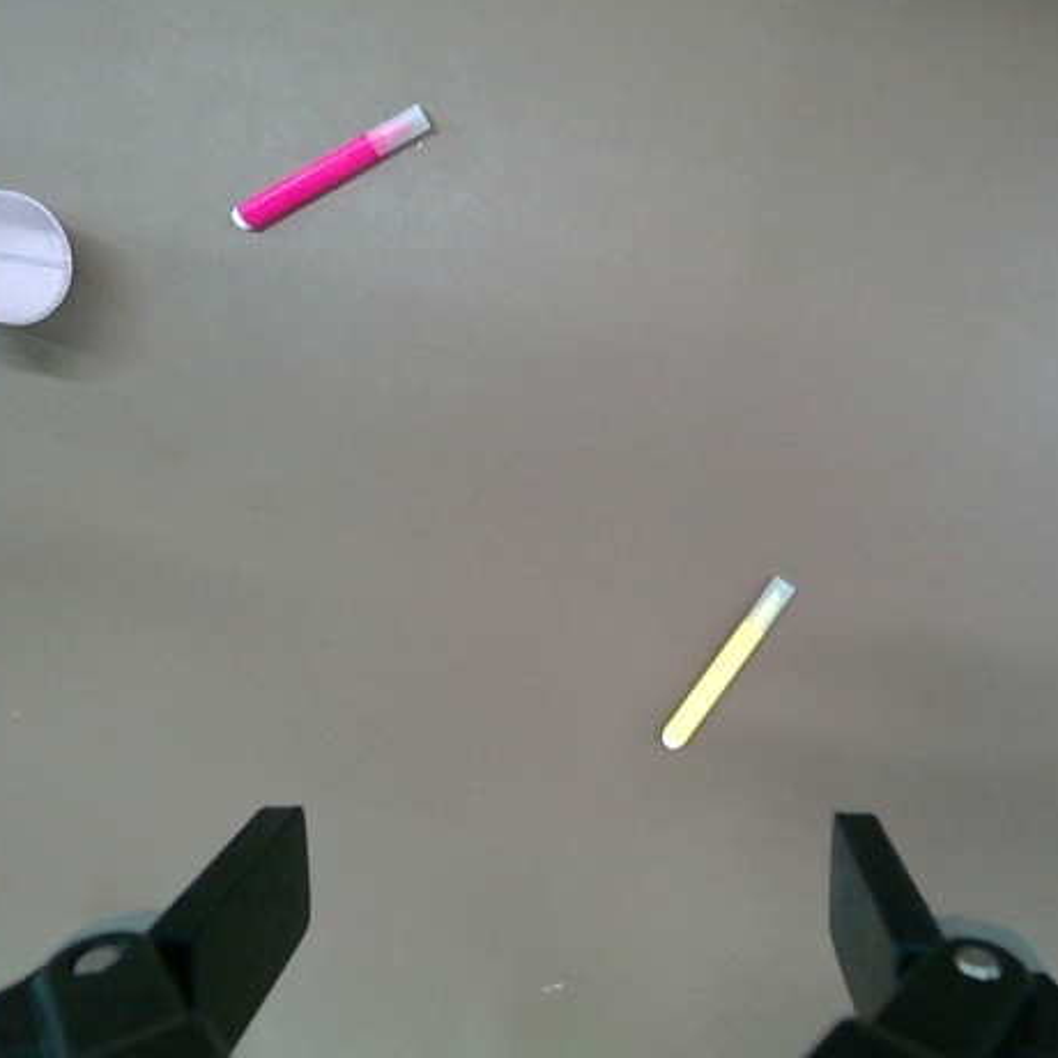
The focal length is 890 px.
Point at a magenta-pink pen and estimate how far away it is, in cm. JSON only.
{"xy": [410, 125], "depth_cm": 53.5}
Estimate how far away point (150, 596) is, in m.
0.589
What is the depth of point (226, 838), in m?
0.613
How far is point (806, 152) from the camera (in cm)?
53.1
